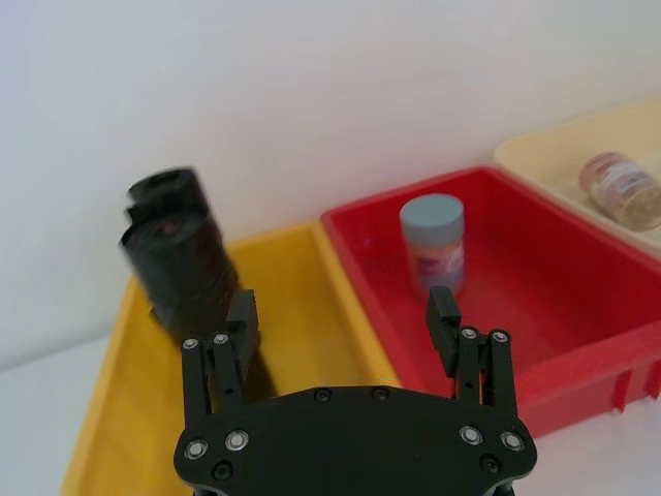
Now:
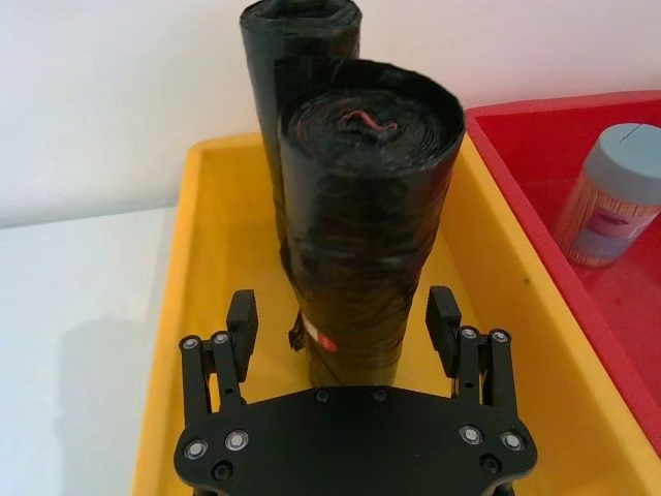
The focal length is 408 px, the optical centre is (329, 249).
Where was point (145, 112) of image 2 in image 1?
[98, 261]
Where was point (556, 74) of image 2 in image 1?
[388, 175]
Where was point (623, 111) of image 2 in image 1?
[436, 188]
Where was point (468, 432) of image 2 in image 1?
on the gripper
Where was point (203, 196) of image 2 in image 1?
[140, 309]
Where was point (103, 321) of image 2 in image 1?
[71, 423]
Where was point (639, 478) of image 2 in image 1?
hidden
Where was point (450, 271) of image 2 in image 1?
[335, 328]
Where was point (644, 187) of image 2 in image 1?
[431, 234]
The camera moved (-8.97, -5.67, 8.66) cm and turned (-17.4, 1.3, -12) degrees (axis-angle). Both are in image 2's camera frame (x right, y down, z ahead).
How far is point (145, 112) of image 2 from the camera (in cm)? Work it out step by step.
Match in image 1: (98, 261)
Lens distortion: small
Without the rotation = (98, 261) rotated by (17.4, -1.3, 12) degrees = (88, 80)
Disparity in x = 88 − 145 = -57 px
Pixels from centre = 88 − 329 = -241 px
Depth = (focal length × move right − pixels from centre × move ahead) / disparity = (408 × (-8.97) − (-241) × 8.66) / (-57) = (-3659.76 − (-2087.06)) / (-57) = -1572.7 / (-57) = 27.6 cm
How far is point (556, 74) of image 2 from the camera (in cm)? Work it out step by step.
Match in image 1: (388, 175)
Lens distortion: small
Without the rotation = (388, 175) rotated by (17.4, -1.3, 12) degrees = (414, 52)
Disparity in x = 414 − 556 = -142 px
Pixels from centre = 414 − 329 = 85 px
Depth = (focal length × move right − pixels from centre × move ahead) / disparity = (408 × (-8.97) − 85 × 8.66) / (-142) = (-3659.76 − 736.1) / (-142) = -4395.86 / (-142) = 31.0 cm
